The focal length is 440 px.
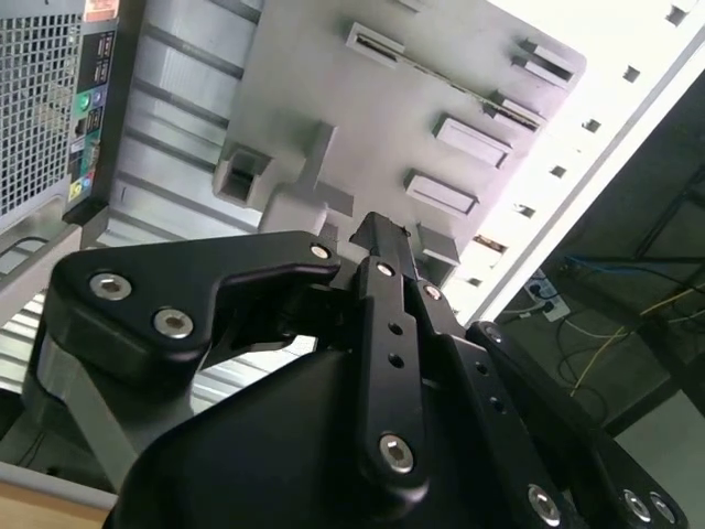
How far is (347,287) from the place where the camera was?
0.386ft

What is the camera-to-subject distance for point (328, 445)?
0.230 feet

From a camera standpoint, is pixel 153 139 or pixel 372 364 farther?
pixel 153 139

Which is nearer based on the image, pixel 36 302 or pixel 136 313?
pixel 136 313

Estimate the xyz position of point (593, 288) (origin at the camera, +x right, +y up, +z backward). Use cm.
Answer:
(75.1, -8.4, -134.4)

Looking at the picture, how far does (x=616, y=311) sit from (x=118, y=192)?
1.477 metres

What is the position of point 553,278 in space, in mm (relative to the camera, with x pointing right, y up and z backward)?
(621, -52, -1332)

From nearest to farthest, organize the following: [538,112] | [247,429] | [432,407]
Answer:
1. [247,429]
2. [432,407]
3. [538,112]

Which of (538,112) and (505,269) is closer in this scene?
(538,112)

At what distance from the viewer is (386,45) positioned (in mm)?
277

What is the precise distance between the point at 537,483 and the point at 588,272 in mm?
1423

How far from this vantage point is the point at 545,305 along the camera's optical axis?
140.0 cm

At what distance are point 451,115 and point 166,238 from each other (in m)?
0.264

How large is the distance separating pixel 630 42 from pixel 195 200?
34.6 cm

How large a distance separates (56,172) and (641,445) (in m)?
2.064

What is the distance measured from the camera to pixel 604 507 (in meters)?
0.082

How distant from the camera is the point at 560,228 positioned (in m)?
0.370

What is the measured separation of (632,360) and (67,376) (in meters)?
1.855

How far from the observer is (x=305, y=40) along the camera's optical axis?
11.67 inches

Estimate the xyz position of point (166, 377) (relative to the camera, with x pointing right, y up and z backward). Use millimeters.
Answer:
(-30, -19, -70)

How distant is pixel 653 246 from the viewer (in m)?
1.260

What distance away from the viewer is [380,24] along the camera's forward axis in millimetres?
288

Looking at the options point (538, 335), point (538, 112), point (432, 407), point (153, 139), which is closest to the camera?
point (432, 407)
